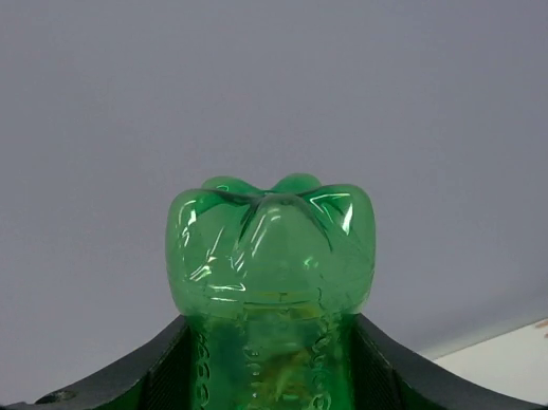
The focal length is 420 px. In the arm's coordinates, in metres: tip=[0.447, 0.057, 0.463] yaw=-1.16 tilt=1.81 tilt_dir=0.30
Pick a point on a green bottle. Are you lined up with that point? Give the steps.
Green bottle: pixel (272, 266)
Going straight down, the gripper lands at: (273, 310)
Error right in the image ≈ 0.013 m
Error up in the image ≈ -0.016 m (measured parallel to the ground, though from here the point appears above the landing spot)
Image right, in the arm's axes = (cos(yaw), sin(yaw)) = (cos(-1.16), sin(-1.16)) = (0.399, -0.917)
Image up, in the arm's axes = (-sin(yaw), cos(yaw)) = (0.917, 0.399)
Move = error right * image right + error up * image up = 0.013 * (0.399, -0.917) + (-0.016) * (0.917, 0.399) = (-0.009, -0.018) m
Goal = tip + move = (0.447, 0.057) + (-0.009, -0.018) = (0.438, 0.039) m
Length of the move = sqrt((-0.009)^2 + (-0.018)^2) = 0.02012 m
Lined up (within 0.02 m)? 0.02012 >= 0.02, so no
